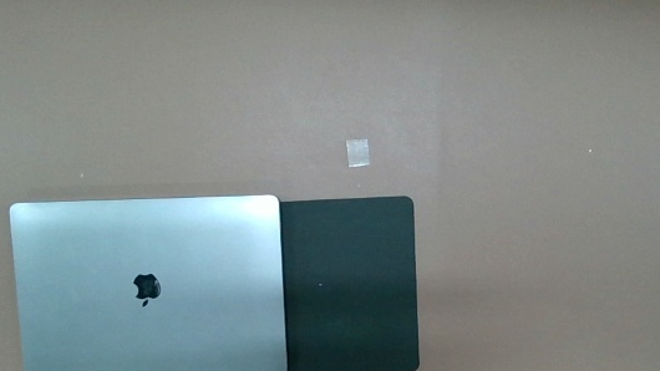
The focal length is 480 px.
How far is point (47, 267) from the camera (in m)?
0.540
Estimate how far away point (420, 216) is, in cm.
55.2
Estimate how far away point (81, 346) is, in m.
0.548
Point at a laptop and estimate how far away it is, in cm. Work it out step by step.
Pixel: (141, 289)
Opposite edges: (17, 294), (282, 286)
Size in pixels = sqrt((282 - 17)^2 + (294 - 286)^2) = 265 px
True size: about 30.1 cm
Depth = focal length * true size / size in pixels = 480 * 30.1 / 265 = 54.5 cm
